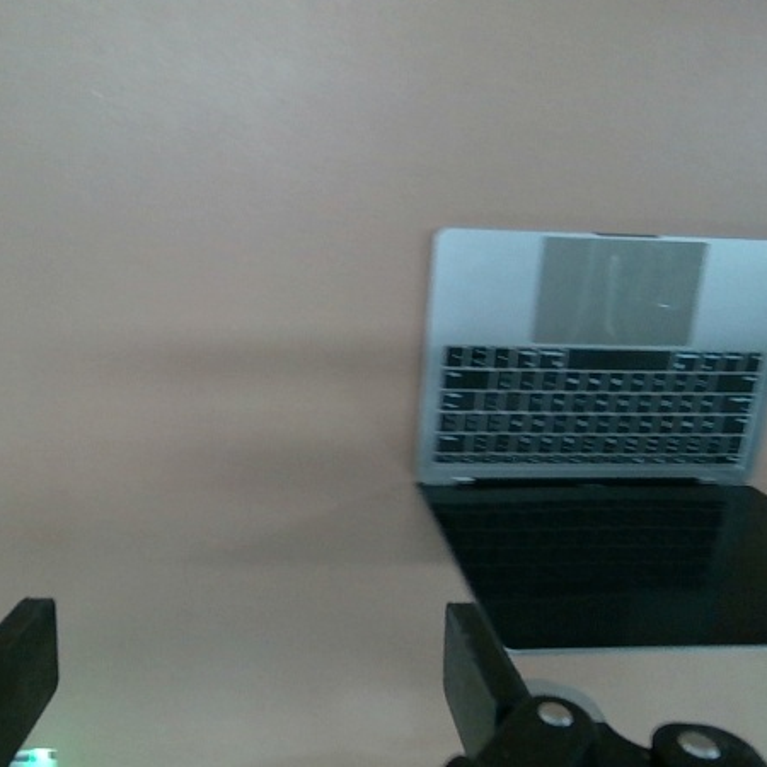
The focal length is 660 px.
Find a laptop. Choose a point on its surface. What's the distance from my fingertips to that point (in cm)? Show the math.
Where the fingertips would meet: pixel (253, 615), depth: about 16.4 cm
Laptop: pixel (602, 365), depth: about 53.9 cm
Ahead = object depth - fingertip depth = 53.9 - 16.4 = 37.5 cm
Right of the fingertips: about 26.2 cm
Down from the fingertips: about -6.2 cm
Straight-line distance = sqrt(ahead^2 + right^2 + down^2) = sqrt(37.5^2 + 26.2^2 + (-6.2)^2) = 46.2 cm
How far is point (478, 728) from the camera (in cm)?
12.0
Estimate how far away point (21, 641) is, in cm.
13.0
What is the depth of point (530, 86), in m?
0.483
